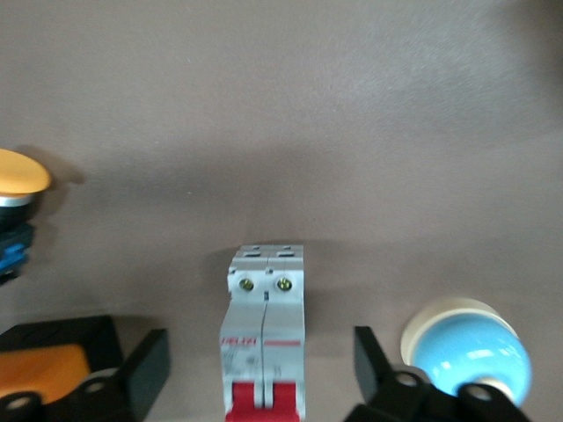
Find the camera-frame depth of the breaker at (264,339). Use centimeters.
Somewhere near 14.1 cm.
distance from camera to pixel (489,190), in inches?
I'd say 7.3 in.
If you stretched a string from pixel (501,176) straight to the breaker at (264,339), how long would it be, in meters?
It comes to 0.151 m.
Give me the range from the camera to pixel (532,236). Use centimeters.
I'd estimate 19.0 cm.
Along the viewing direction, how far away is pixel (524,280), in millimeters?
Roughly 196 mm.
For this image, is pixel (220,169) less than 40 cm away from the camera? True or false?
True
